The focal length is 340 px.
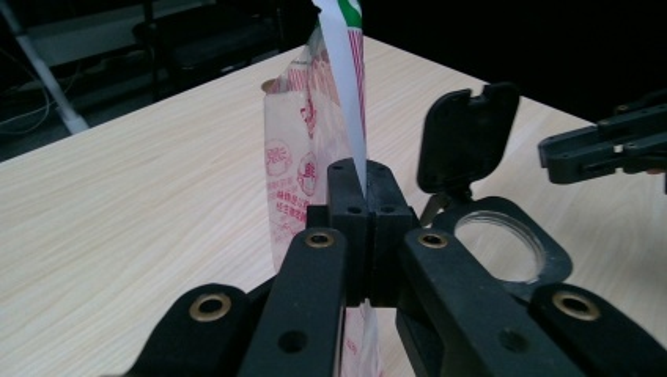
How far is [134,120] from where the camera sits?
45.3cm

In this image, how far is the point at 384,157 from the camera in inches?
16.18

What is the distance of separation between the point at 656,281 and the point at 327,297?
1.260ft

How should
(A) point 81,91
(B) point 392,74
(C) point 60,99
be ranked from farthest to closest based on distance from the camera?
(A) point 81,91, (C) point 60,99, (B) point 392,74

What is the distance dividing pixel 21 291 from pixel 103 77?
1826 millimetres

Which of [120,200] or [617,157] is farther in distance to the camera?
[120,200]

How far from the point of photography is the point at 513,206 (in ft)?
0.813

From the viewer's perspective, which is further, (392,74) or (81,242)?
(392,74)

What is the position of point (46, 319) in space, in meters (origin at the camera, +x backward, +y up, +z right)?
(-0.263, -0.102, -0.223)

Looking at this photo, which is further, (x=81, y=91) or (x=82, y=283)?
(x=81, y=91)

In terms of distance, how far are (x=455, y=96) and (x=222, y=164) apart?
28.0cm

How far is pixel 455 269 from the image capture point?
0.215 feet

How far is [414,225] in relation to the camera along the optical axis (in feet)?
0.275

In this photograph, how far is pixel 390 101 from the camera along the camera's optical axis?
505mm

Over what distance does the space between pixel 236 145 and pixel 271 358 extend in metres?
0.398

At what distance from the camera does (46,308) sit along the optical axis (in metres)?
0.269

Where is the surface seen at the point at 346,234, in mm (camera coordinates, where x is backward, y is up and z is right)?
(-83, -11, 3)

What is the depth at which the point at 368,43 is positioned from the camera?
0.653m

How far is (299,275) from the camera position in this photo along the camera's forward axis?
0.064 metres

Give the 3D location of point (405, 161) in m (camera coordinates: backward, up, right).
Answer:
(-0.409, 0.033, 0.086)

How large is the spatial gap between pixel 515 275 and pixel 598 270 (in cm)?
8.0

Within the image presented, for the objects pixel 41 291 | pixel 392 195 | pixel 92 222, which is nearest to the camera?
pixel 392 195

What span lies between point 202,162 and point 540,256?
0.345 m
